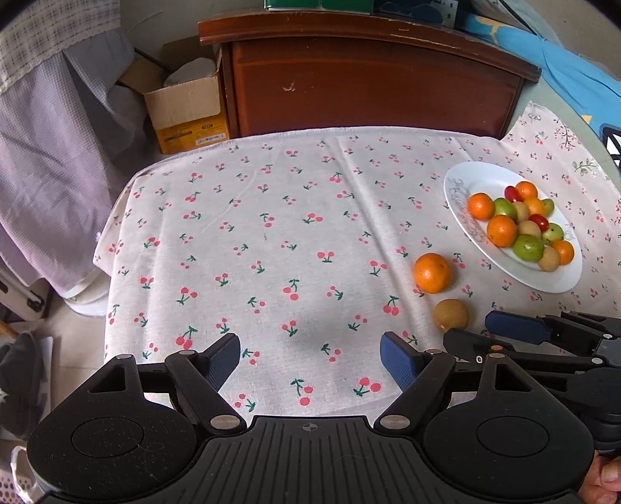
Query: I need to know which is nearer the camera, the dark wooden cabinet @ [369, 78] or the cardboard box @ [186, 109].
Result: The dark wooden cabinet.
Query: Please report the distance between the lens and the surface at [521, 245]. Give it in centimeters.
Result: Approximately 23 cm.
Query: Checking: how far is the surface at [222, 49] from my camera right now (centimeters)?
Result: Approximately 24 cm.
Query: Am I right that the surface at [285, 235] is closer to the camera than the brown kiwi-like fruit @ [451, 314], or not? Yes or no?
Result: No.
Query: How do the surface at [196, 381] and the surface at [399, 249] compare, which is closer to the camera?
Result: The surface at [196, 381].
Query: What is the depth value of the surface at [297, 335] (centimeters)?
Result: Approximately 20 cm.
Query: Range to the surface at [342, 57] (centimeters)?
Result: Approximately 27 cm.
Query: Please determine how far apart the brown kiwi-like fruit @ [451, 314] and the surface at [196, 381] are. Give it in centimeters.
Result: Approximately 17 cm.
